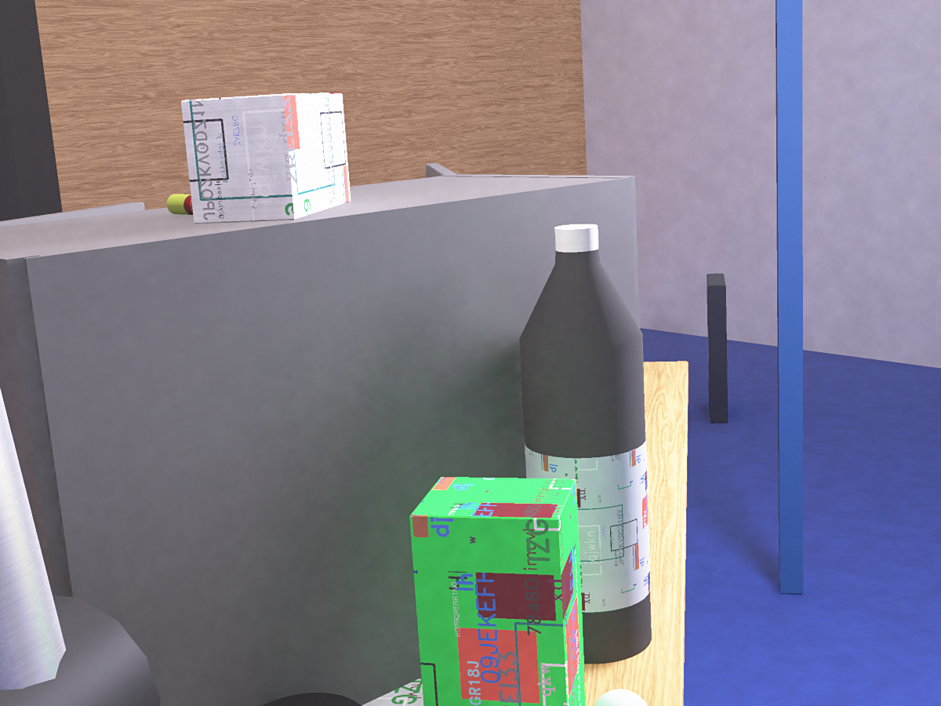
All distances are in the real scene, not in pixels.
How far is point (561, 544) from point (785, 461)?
1.804m

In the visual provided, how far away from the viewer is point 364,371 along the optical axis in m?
0.784

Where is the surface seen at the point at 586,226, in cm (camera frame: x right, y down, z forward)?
(8.2, -8.9, 83.1)

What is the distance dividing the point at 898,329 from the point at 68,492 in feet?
13.276

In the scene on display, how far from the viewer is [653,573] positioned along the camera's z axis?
1010 millimetres

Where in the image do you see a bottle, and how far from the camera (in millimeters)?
(593, 437), 819 millimeters

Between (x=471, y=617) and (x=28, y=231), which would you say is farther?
(x=28, y=231)

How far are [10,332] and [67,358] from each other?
0.032m

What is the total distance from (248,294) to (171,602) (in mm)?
190

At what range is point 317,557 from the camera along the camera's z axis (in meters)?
0.776

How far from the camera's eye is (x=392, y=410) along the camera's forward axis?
2.638 feet

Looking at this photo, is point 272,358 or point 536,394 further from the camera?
point 536,394

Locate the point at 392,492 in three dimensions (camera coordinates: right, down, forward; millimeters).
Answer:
(-53, 95, 812)

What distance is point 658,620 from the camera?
919mm

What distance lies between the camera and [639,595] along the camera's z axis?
2.817 feet

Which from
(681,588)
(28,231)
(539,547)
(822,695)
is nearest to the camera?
(539,547)

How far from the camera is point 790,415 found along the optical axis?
7.685 ft

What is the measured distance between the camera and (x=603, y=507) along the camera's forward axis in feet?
2.725
